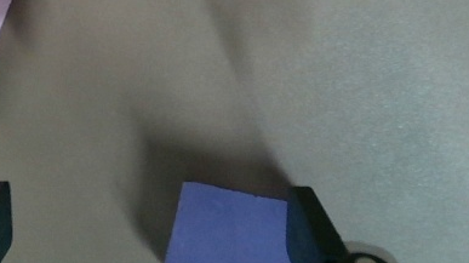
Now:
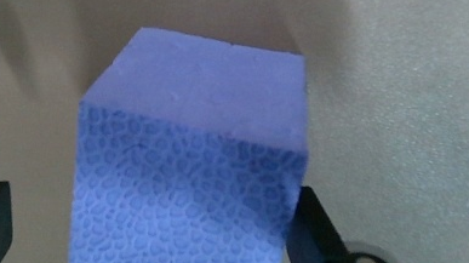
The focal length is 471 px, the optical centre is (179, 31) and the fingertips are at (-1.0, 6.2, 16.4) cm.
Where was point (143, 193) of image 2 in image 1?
out of view
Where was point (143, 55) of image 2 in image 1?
[193, 219]
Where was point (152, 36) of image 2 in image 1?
[195, 194]
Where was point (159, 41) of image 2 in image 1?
[202, 200]
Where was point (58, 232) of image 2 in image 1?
out of view
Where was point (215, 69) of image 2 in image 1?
[248, 231]
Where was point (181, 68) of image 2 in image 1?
[223, 232]
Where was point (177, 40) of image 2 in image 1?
[215, 197]
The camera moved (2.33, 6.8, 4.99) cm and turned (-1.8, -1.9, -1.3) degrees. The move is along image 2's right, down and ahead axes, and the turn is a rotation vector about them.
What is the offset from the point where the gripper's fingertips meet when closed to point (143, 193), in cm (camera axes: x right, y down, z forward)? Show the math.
Same point in image 1: out of view, so can't triangulate
Depth by eye ≈ 12.3 cm
Right of the camera = (x − centre x) × depth / focal length = (143 − 179) × 12.3 / 471 = -0.9 cm
Down from the camera = (y − centre y) × depth / focal length = (193 − 31) × 12.3 / 471 = 4.2 cm
Offset = (right, down, depth) − fingertips = (-0.9, 4.2, 12.3) − (-1.0, 6.2, 16.4) = (0.1, -2.0, -4.1) cm
Between the fingers? no
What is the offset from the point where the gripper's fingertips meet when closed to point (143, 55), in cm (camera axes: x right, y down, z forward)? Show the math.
Same point in image 1: (193, 219)
Lens distortion: small
Without the rotation = (193, 219) rotated by (1.8, 1.9, 1.3) degrees = (204, 203)
Parallax in y = 203 − 55 = 148 px
Pixels from centre = 203 − 31 = 172 px
Depth = (focal length × move down − pixels from centre × move ahead) / parallax = (471 × 6.8 − 172 × 4.99) / 148 = (3202.8 − 858.28) / 148 = 2344.52 / 148 = 15.8 cm
Right of the camera = (x − centre x) × depth / focal length = (143 − 179) × 15.8 / 471 = -1.2 cm
Down from the camera = (y − centre y) × depth / focal length = (55 − 31) × 15.8 / 471 = 0.8 cm
Offset = (right, down, depth) − fingertips = (-1.2, 0.8, 15.8) − (-1.0, 6.2, 16.4) = (-0.2, -5.4, -0.6) cm
Between the fingers? no
